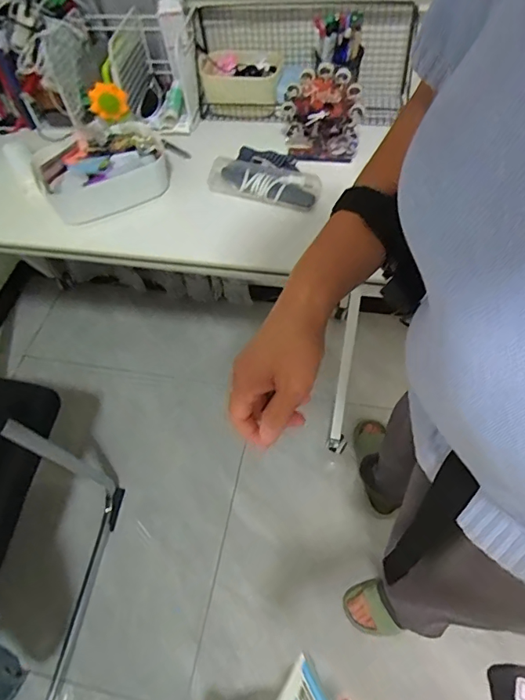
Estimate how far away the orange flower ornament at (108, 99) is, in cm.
78.4
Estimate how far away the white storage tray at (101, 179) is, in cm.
77.4
